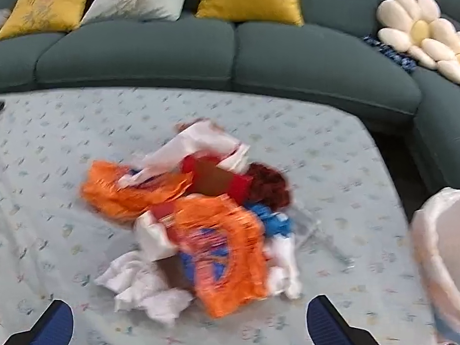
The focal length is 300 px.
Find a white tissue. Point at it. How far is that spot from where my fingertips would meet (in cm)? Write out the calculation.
Where the fingertips would meet: at (187, 291), depth ≈ 13.1 cm
White tissue: at (138, 285), depth ≈ 30.4 cm
Forward = object depth − fingertip depth = 30.4 − 13.1 = 17.3 cm
Right of the fingertips ≈ -5.1 cm
Down from the fingertips ≈ 4.0 cm
Straight-line distance = √(forward² + right² + down²) = √(17.3² + (-5.1)² + 4.0²) = 18.5 cm
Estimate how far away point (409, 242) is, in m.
0.357
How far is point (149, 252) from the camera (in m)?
0.316
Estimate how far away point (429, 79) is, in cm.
84.7
